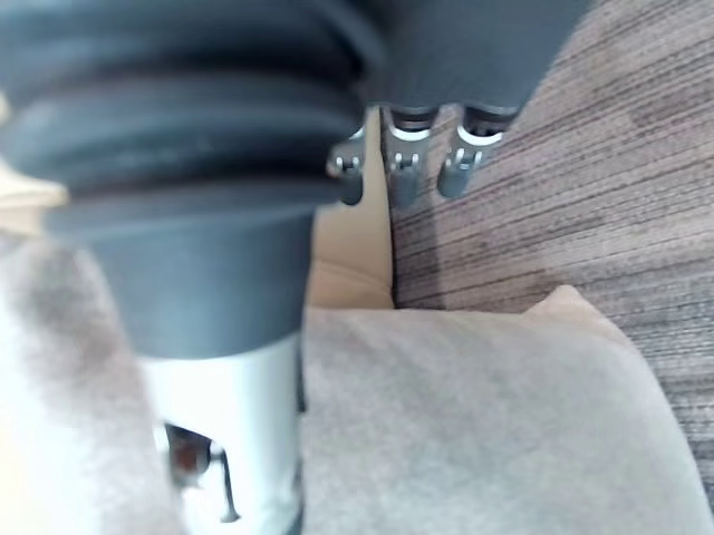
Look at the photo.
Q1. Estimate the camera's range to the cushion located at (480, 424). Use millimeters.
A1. Estimated at 134 mm.

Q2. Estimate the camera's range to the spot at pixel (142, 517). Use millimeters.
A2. Estimated at 96 mm.

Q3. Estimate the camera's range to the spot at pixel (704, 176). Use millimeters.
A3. Estimated at 283 mm.

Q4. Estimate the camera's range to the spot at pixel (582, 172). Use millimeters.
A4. Estimated at 348 mm.

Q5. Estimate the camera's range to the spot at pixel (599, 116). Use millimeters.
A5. Estimated at 348 mm.

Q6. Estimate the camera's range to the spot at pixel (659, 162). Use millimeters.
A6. Estimated at 307 mm.

